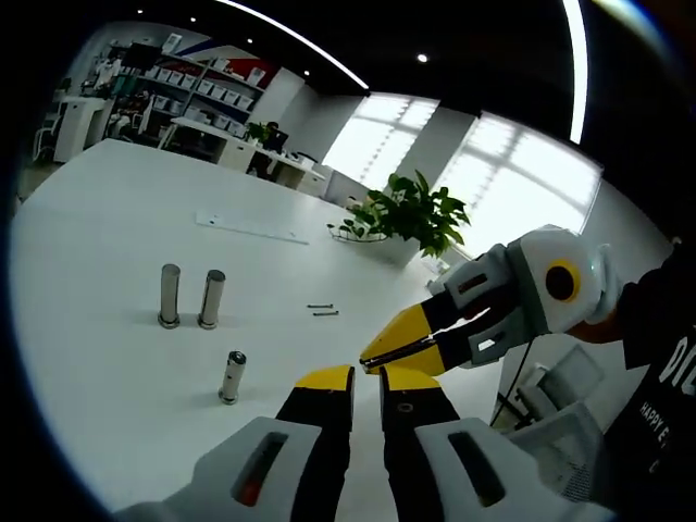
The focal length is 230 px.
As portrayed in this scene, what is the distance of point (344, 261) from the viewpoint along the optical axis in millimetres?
619

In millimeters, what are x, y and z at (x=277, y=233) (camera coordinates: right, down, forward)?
(-206, -77, 533)

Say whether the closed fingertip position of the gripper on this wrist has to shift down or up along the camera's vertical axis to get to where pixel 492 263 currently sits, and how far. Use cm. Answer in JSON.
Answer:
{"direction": "up", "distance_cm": 5.9}

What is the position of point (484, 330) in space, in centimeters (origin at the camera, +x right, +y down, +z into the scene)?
(8.7, 4.6, 14.3)

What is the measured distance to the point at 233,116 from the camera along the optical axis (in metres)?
3.60

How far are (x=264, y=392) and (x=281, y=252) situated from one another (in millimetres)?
320

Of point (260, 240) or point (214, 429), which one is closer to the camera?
point (214, 429)

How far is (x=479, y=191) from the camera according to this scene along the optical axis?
93.24 inches

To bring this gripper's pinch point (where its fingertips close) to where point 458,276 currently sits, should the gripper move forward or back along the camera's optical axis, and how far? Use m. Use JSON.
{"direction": "forward", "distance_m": 0.032}

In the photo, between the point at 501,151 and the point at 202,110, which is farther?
the point at 202,110

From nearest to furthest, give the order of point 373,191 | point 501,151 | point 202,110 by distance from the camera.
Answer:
point 373,191 → point 501,151 → point 202,110

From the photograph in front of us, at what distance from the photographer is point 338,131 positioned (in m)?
4.22

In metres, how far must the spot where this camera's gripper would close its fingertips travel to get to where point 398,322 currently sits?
0.04

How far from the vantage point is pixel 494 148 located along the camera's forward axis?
7.423 feet

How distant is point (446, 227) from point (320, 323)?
0.64m

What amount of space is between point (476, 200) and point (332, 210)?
6.487ft

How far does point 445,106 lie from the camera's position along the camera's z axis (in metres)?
2.68

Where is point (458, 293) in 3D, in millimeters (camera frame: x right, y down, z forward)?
(64, 19, 144)

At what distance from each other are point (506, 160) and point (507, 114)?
710 mm

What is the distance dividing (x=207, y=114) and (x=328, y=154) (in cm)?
287.2

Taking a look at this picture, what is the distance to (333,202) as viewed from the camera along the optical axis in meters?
1.73

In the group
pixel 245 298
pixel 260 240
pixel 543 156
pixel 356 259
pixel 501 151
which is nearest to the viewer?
pixel 245 298

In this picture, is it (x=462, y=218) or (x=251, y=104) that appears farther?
(x=251, y=104)

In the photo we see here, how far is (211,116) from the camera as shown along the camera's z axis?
3250mm

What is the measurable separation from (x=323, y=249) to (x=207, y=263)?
349 mm

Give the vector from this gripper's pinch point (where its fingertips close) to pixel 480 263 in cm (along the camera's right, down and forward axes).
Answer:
(8.1, -5.9, 3.5)

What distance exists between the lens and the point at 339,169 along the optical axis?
402.9 cm
